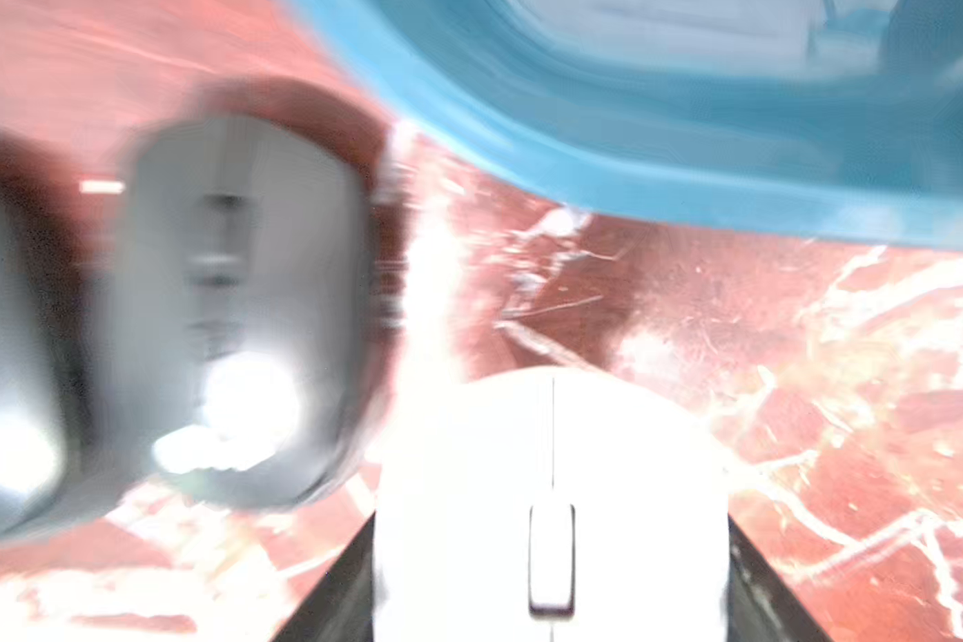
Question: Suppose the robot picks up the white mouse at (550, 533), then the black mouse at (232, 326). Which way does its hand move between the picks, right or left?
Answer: Left

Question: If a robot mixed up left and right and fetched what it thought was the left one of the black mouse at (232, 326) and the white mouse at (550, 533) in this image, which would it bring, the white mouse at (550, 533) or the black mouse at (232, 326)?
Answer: The white mouse

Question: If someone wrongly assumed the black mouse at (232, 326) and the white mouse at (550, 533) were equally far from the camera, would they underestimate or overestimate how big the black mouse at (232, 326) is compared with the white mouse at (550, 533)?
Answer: Underestimate

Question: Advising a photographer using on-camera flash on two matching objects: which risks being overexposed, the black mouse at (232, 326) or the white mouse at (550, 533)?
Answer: The white mouse

